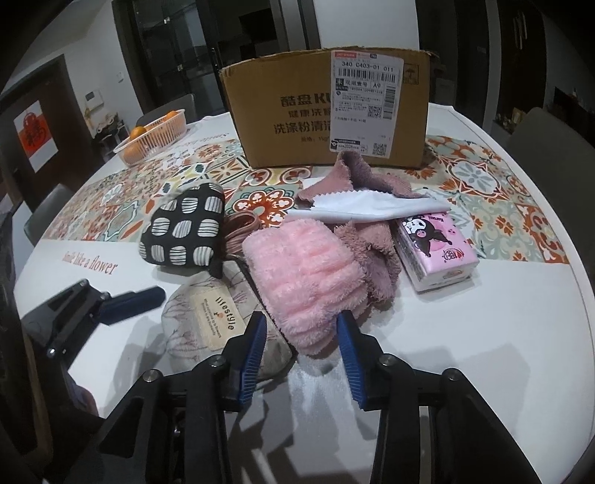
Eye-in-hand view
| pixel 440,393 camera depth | 5.6 centimeters. |
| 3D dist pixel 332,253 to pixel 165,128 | 62.7 centimeters. |
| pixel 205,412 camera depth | 5.0 centimeters. |
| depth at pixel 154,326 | 16.4 centimeters. |
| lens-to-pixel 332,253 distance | 11.8 centimeters. |
